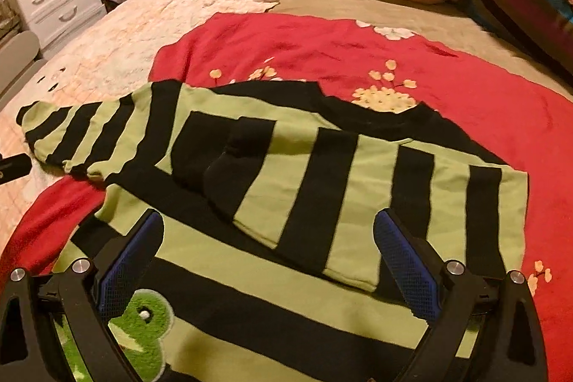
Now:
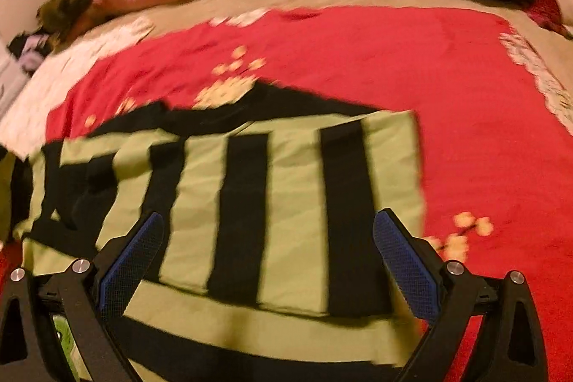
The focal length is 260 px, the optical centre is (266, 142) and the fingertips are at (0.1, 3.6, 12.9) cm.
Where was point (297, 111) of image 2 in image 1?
[449, 143]
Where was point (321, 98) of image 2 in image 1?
[467, 138]
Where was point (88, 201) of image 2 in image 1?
[225, 164]
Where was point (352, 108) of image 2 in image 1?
[486, 155]
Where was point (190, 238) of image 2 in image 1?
[358, 233]
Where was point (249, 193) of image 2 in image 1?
[418, 205]
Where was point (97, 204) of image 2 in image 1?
[233, 170]
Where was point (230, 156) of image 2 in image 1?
[398, 165]
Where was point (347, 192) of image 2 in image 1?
[481, 223]
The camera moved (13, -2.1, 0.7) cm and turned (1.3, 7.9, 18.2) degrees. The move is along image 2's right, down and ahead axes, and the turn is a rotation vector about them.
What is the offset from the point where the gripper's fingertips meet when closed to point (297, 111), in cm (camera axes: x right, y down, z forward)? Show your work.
Same point in image 1: (449, 143)
Lens distortion: too large to triangulate
Estimated depth ~ 24.7 cm
Right of the camera = (x - centre x) * depth / focal length = (297 - 266) * 24.7 / 260 = 2.9 cm
Down from the camera = (y - centre y) * depth / focal length = (111 - 142) * 24.7 / 260 = -2.9 cm
Offset = (right, down, depth) - fingertips = (2.9, -2.9, 24.7) - (0.1, 3.6, 12.9) = (2.8, -6.5, 11.8) cm
Is that point where the fingertips would close? no
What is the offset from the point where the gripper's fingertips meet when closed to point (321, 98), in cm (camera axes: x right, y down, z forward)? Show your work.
Same point in image 1: (467, 138)
Lens distortion: too large to triangulate
Estimated depth ~ 25.0 cm
Right of the camera = (x - centre x) * depth / focal length = (321 - 266) * 25.0 / 260 = 5.3 cm
Down from the camera = (y - centre y) * depth / focal length = (98 - 142) * 25.0 / 260 = -4.2 cm
Offset = (right, down, depth) - fingertips = (5.3, -4.2, 25.0) - (0.1, 3.6, 12.9) = (5.2, -7.8, 12.1) cm
Is that point where the fingertips would close? no
